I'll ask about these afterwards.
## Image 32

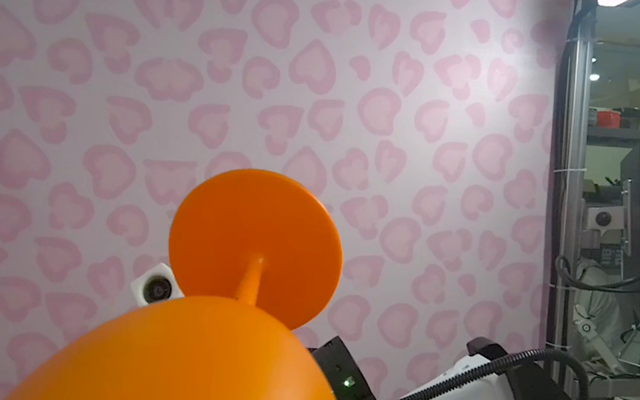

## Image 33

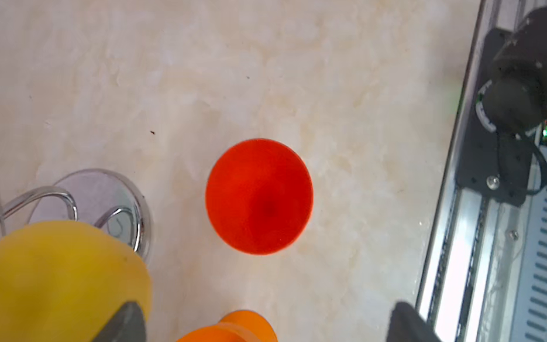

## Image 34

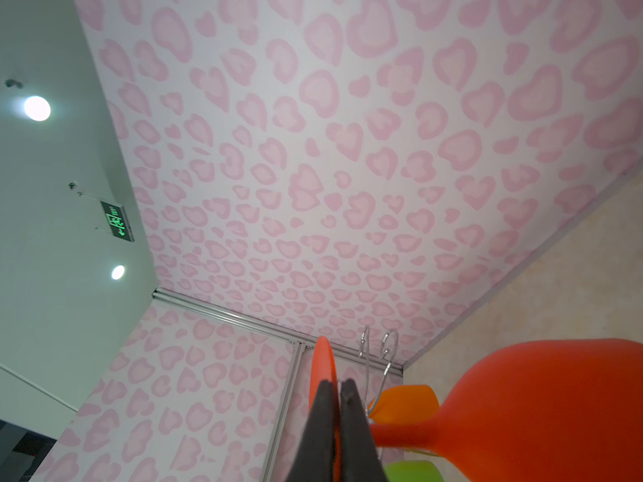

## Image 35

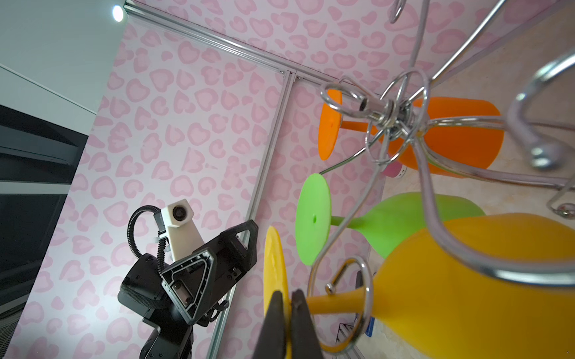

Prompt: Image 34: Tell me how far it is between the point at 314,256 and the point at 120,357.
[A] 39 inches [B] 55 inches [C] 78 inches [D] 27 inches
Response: D

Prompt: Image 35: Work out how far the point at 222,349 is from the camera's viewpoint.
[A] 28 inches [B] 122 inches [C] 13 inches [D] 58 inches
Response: A

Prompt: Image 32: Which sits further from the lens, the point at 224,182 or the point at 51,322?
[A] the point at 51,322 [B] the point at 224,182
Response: A

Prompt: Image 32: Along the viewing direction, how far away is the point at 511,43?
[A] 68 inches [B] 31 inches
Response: B

